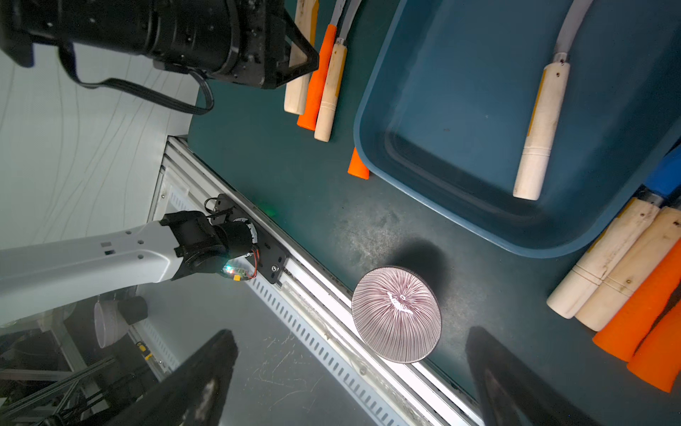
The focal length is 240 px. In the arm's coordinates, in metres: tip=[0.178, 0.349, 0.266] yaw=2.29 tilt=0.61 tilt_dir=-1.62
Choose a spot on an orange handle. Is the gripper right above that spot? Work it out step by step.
Orange handle: pixel (315, 89)
Where the gripper would land: (430, 241)
Error right in the image ~ -0.162 m
Error up in the image ~ 0.203 m
Image right, in the arm's axes = (cos(yaw), sin(yaw)) = (cos(2.29), sin(2.29)) = (-0.659, 0.752)
Image up, in the arm's axes = (-sin(yaw), cos(yaw)) = (-0.752, -0.659)
Move = error right * image right + error up * image up = -0.162 * (-0.659, 0.752) + 0.203 * (-0.752, -0.659) = (-0.046, -0.256) m
Goal = tip + move = (0.178, 0.349) + (-0.046, -0.256) = (0.132, 0.093) m
Length of the move = sqrt((-0.046)**2 + (-0.256)**2) = 0.260 m
Lined up (within 0.02 m)? 0.260 >= 0.02, so no
